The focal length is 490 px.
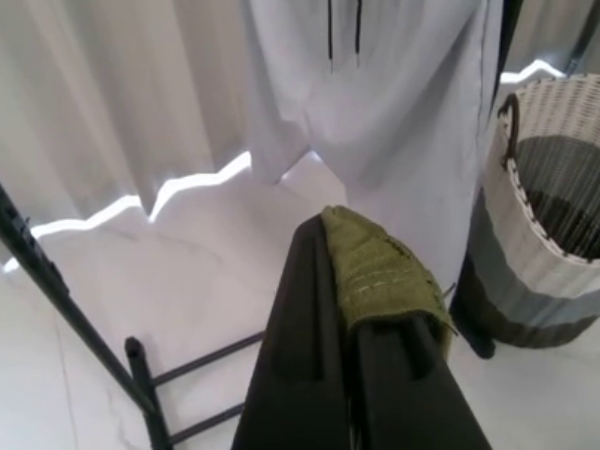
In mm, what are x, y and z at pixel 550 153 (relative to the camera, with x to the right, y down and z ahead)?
(585, -166, 1144)

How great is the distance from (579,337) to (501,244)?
1.429ft

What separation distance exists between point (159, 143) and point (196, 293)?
46.3cm

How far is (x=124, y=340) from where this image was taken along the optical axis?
1150 millimetres

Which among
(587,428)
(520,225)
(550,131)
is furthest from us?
(550,131)

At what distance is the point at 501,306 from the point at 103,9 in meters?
1.077

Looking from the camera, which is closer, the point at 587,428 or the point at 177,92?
the point at 587,428

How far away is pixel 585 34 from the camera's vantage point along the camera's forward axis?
1703 mm

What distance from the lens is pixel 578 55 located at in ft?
5.679

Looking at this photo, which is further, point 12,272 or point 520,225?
point 12,272

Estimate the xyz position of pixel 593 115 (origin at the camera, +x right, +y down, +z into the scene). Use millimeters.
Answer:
(641, -240, 1072)

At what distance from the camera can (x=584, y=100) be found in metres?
1.063

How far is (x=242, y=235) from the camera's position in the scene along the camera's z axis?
1.364 meters

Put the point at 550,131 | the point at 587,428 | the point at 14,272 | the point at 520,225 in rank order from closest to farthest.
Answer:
the point at 520,225, the point at 587,428, the point at 550,131, the point at 14,272

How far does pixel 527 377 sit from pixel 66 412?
1015mm

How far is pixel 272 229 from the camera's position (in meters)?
1.372

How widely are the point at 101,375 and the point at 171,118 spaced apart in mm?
703

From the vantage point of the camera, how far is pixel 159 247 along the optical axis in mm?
1345

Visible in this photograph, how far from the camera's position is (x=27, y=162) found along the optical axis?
124.8 cm

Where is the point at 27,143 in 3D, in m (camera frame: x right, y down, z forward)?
(-0.693, -0.207, 1.211)

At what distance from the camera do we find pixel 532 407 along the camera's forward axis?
39.46 inches

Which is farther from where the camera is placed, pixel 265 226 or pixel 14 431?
pixel 265 226

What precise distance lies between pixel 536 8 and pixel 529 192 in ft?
2.690
